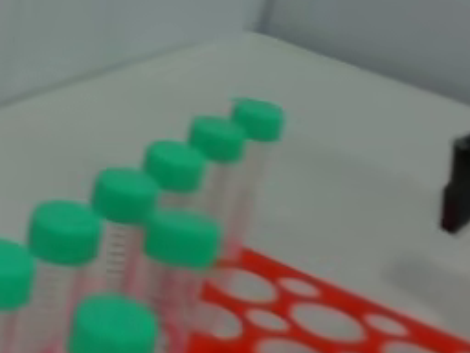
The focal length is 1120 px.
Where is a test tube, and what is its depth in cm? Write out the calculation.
Pixel: (122, 193)
Opposite edges: (125, 170), (125, 285)
Apparent size = 285 - 170 = 115 px
Real size ≈ 3.7 cm
Depth = focal length × real size / apparent size = 1120 × 3.7 / 115 = 36.0 cm
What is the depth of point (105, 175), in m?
0.35
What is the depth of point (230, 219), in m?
0.44
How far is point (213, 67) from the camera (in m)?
0.87
